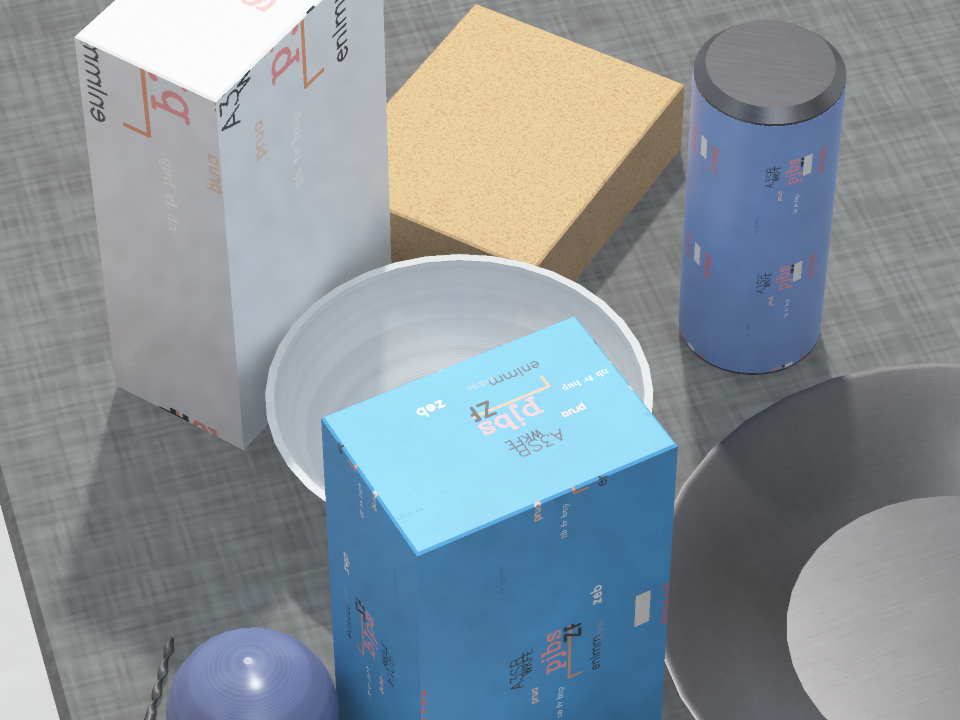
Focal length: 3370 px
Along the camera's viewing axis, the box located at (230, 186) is 1127 millimetres out.
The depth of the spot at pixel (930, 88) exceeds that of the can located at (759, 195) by 179 millimetres.
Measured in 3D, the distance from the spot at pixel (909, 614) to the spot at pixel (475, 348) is 191 millimetres.
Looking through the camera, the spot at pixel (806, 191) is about 1176 millimetres away.
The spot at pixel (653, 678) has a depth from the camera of 1091 millimetres.
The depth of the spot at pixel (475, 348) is 1238 millimetres.
